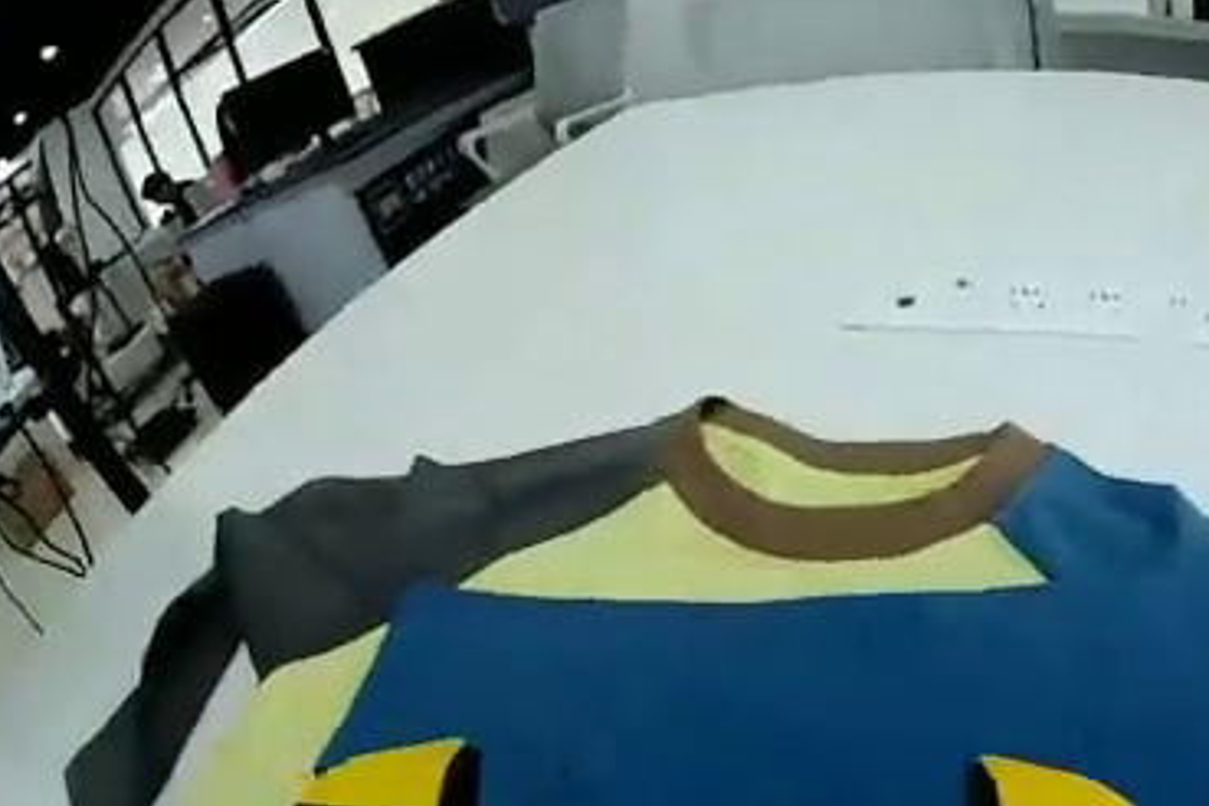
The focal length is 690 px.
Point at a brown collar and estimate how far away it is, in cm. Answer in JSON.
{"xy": [781, 529], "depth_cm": 22.9}
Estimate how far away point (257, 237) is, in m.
1.896
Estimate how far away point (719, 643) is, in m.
0.200
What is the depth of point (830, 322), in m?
0.331
